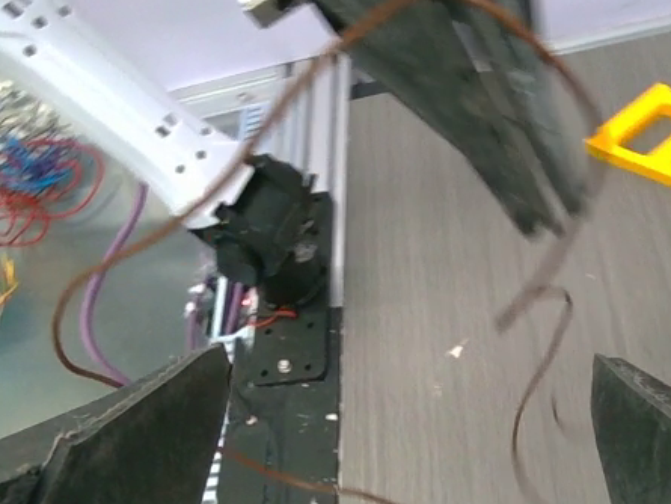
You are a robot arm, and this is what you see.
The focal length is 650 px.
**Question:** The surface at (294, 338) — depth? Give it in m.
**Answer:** The surface at (294, 338) sits about 0.579m away.

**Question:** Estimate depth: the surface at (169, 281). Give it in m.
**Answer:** Somewhere near 0.681m.

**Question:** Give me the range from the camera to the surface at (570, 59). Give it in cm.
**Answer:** 65.8cm.

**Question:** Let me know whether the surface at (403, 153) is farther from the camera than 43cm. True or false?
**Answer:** true

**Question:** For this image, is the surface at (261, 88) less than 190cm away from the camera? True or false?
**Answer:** true

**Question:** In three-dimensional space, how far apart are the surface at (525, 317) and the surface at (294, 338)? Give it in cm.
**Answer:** 20.1cm

